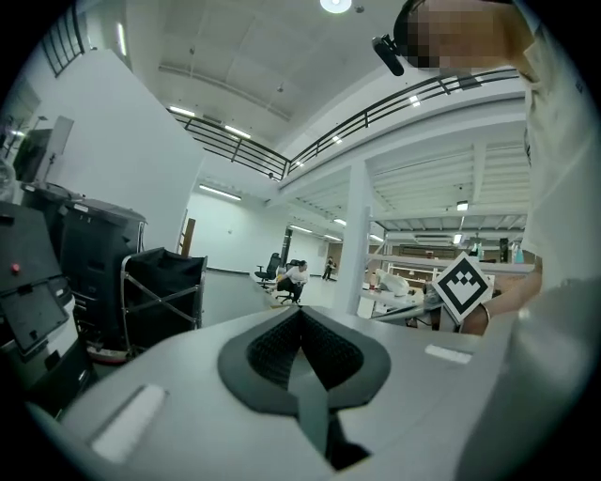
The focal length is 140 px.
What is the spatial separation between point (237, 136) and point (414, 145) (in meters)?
3.718

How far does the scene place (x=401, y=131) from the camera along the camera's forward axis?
4.077 feet

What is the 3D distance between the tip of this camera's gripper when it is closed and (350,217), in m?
1.661

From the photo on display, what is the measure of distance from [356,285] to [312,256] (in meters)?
4.189

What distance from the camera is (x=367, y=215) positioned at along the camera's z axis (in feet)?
5.124

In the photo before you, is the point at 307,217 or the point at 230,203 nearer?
the point at 230,203

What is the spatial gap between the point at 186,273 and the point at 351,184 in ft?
7.144

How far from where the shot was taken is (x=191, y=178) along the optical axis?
4.362 ft

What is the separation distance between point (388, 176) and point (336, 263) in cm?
385.4

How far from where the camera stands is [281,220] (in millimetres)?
4998

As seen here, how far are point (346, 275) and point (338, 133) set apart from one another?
273.9cm

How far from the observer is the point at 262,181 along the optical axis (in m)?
3.420

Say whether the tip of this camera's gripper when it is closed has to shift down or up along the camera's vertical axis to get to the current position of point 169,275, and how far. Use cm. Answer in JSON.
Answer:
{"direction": "down", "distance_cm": 16.5}

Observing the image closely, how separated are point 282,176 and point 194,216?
2.710 meters

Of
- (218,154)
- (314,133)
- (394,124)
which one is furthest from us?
(314,133)

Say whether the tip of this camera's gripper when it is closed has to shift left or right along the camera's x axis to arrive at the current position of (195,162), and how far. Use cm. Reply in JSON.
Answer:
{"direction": "left", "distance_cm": 124.6}

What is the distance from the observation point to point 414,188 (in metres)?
2.198

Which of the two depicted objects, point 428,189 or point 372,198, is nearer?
point 372,198

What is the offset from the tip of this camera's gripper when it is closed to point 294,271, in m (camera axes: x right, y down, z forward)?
(-0.153, 0.773, 3.277)

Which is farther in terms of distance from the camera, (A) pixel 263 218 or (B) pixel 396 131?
(A) pixel 263 218

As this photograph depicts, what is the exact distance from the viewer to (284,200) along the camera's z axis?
12.154 feet

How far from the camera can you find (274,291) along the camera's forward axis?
382.4 cm

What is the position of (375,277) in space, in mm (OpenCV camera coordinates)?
(816, 433, 1418)

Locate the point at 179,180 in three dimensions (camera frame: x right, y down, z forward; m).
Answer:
(-1.345, -0.640, 1.241)

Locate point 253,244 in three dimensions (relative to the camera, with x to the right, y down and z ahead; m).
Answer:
(-1.520, 0.215, 4.429)

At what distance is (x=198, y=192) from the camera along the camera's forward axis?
3.443 metres

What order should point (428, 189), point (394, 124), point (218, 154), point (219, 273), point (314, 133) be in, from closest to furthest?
1. point (394, 124)
2. point (428, 189)
3. point (218, 154)
4. point (219, 273)
5. point (314, 133)
